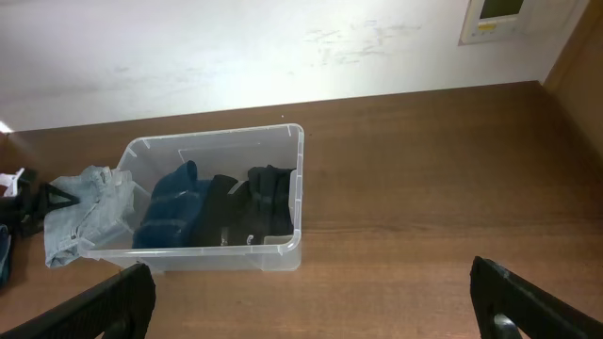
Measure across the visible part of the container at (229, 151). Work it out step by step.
Real span ≈ 28.4 cm
Opposite edges: (190, 134), (192, 270)
Span in pixels = √((192 − 190)² + (270 − 134)²) = 136 px
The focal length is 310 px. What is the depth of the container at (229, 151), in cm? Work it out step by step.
Distance from the camera = focal length × real span ÷ span in pixels = 310 × 28.4 ÷ 136 = 64.7 cm
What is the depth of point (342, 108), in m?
0.846
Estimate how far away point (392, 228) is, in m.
0.602
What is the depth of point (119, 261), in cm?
52.9
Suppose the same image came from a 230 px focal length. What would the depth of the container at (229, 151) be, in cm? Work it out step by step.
Distance from the camera = focal length × real span ÷ span in pixels = 230 × 28.4 ÷ 136 = 48.0 cm
